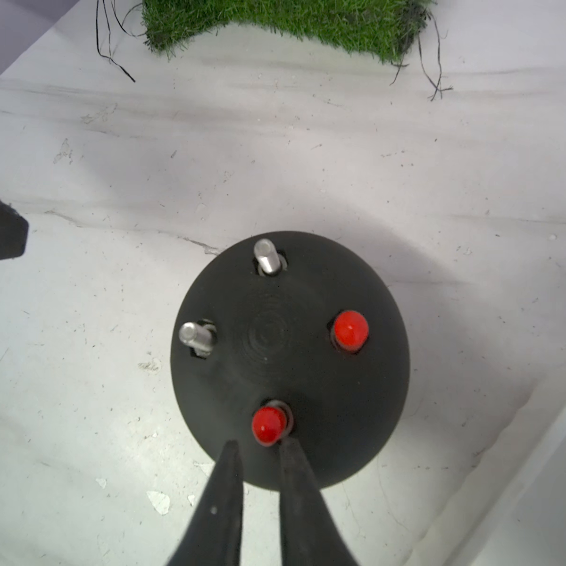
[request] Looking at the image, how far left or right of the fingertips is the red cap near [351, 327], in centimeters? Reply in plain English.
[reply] Relative to the jaws, the side-to-side position of the red cap near [351, 327] is 3.0 centimetres to the right.
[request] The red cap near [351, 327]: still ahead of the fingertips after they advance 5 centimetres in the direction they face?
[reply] Nope
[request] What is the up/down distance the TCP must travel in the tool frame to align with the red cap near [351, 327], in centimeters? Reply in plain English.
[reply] To bring the jaws onto the red cap near [351, 327] vertically in the wrist view, the gripper should travel 2.8 centimetres up.
